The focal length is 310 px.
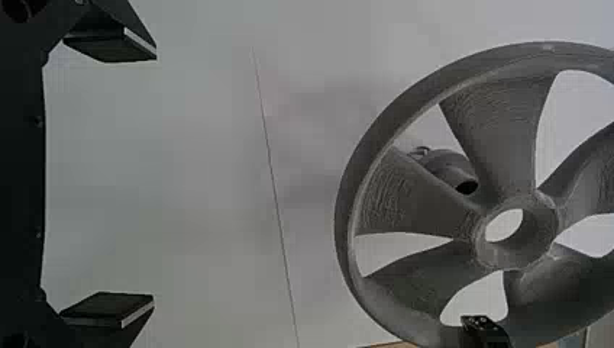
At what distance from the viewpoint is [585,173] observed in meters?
0.255

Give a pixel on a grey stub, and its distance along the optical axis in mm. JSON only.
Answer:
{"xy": [449, 168], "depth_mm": 327}

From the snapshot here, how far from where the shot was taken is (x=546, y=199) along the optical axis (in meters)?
0.246

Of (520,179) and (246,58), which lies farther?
(246,58)

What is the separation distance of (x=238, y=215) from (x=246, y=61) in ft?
0.645

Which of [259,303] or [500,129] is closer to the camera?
[500,129]

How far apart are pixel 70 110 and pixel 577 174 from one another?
523mm

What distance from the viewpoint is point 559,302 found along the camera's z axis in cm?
30.8

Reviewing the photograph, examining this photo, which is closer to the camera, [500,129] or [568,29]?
[500,129]

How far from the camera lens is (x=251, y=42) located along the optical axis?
36.0 cm

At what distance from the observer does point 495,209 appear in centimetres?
24.7

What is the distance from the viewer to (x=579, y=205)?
259mm

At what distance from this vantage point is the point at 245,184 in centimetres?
41.0

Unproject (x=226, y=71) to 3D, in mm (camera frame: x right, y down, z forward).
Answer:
(-94, -123, 368)

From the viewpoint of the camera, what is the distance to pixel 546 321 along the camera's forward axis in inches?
12.14

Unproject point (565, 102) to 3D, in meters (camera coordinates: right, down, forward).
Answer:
(0.337, -0.096, 0.403)

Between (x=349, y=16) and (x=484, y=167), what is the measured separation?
22.6 cm

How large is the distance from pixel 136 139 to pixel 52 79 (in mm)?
111
